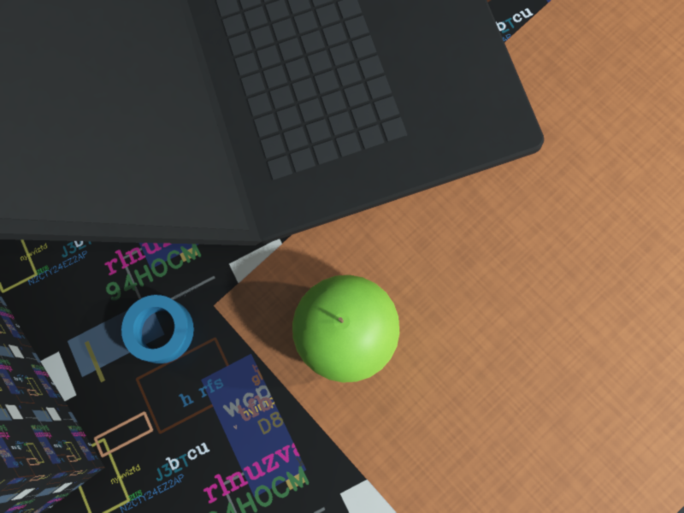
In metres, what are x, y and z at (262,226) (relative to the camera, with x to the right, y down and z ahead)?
(-0.061, -0.024, 0.579)

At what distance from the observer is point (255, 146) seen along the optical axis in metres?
0.595

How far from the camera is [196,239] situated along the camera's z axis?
1.723ft

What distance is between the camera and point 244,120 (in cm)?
60.1

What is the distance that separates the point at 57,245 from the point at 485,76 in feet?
1.208

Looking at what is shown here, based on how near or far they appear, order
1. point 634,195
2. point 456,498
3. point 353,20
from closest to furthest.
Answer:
point 456,498
point 634,195
point 353,20

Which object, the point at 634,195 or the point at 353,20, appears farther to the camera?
the point at 353,20

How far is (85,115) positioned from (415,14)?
0.910 feet

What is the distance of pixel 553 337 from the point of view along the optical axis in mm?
553

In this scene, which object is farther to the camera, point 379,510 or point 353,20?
point 353,20

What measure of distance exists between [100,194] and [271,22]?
0.231m

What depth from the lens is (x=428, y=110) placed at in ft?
1.933

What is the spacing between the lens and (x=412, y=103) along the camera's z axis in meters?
0.592

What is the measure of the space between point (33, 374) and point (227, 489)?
0.544 feet

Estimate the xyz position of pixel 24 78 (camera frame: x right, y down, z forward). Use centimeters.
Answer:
(-19.9, -11.1, 46.7)

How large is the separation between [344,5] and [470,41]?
0.353 ft

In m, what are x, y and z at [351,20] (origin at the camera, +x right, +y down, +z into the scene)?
(0.008, -0.194, 0.612)

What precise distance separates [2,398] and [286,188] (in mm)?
250

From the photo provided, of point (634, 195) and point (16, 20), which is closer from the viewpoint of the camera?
point (16, 20)

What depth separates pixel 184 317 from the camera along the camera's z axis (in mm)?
561

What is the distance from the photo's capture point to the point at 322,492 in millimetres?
542

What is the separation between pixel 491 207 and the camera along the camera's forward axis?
579 mm

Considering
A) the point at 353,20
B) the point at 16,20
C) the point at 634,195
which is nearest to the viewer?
the point at 16,20
